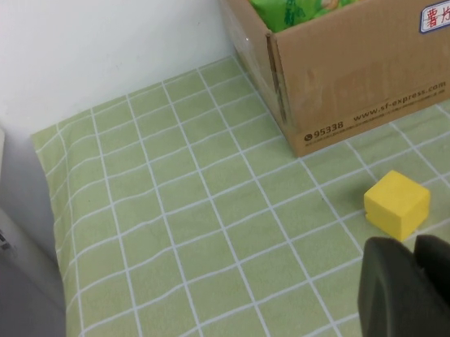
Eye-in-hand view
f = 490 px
To keep the yellow cube at (396,202) in the shot while discarding one half, left or right, which half goes?
Options: left | right
left

Would cropping away the right half of the photo leave the yellow cube at (396,202) in it?
Options: yes | no
no

